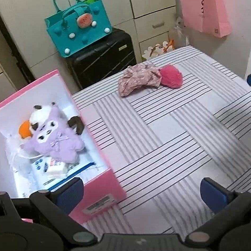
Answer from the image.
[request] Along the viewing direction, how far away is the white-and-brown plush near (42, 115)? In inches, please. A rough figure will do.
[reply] 15 inches
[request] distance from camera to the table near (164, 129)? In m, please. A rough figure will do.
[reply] 0.38 metres
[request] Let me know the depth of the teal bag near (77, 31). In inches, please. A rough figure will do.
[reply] 33 inches
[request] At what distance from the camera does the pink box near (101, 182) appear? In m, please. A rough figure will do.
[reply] 0.23 metres
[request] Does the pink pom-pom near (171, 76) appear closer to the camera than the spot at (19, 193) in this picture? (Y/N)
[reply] N
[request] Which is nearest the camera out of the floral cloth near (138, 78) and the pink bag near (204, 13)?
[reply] the floral cloth
